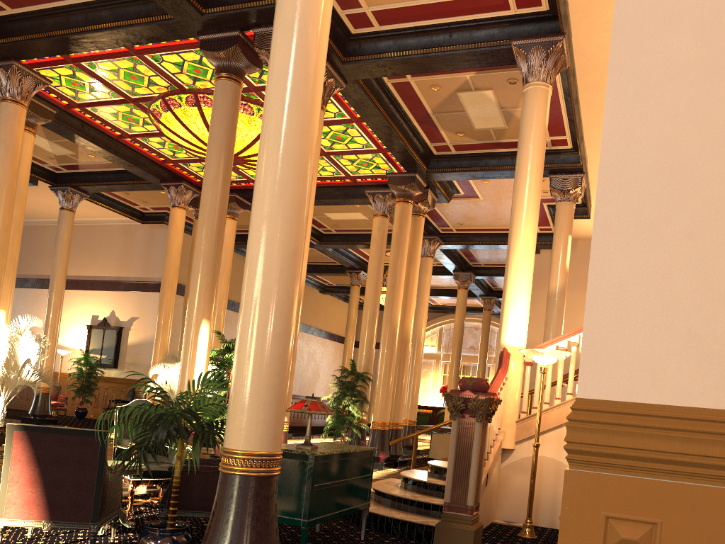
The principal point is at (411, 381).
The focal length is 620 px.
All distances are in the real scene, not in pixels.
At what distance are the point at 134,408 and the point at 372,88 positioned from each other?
729cm

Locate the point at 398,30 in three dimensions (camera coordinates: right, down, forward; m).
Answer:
(-0.22, -4.62, 8.10)

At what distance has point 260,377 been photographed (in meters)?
3.67

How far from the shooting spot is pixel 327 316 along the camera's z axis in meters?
28.1

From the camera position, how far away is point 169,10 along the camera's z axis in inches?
301

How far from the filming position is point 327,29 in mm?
3890

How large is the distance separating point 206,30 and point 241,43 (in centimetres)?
50

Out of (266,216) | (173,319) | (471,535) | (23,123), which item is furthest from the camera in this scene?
(173,319)

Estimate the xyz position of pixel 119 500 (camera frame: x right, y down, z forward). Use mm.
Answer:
(-2209, 904, 4689)

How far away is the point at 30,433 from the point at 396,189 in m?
9.51

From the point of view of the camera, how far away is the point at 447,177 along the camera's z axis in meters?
12.3

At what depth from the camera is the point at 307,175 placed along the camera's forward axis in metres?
3.82

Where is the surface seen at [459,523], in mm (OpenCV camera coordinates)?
(465, 1317, 5707)

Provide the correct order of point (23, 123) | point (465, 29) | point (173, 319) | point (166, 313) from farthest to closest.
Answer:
point (173, 319) → point (166, 313) → point (23, 123) → point (465, 29)

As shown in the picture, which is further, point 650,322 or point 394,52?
point 394,52

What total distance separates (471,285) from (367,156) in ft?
34.8

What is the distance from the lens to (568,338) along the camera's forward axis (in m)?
7.35

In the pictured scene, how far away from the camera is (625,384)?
5.60 ft

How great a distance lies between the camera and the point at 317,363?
2755cm

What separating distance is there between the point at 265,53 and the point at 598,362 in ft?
25.5

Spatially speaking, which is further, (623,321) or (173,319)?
(173,319)

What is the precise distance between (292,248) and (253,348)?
0.65 metres

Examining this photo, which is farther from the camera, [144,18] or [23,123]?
[23,123]
